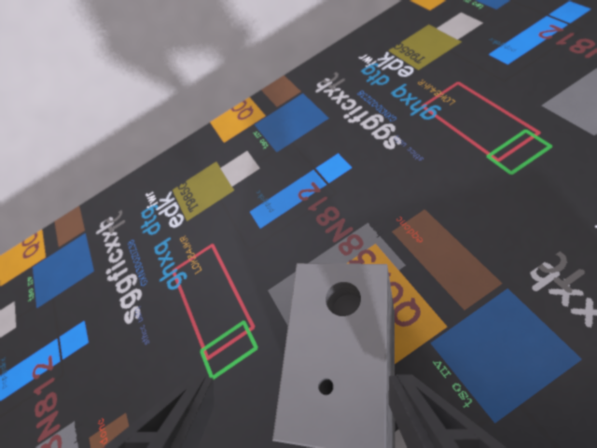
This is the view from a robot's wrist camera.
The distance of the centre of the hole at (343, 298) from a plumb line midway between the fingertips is 3.4 centimeters.
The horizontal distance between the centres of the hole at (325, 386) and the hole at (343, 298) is 3.1 centimeters.
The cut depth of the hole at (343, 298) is 1.5 centimeters.
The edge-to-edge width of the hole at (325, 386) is 0.5 centimeters.
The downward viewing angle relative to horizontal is 56 deg.
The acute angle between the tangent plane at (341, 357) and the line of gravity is 90 deg.
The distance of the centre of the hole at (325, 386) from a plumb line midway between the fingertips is 0.5 centimeters.
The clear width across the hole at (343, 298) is 1.3 centimeters.
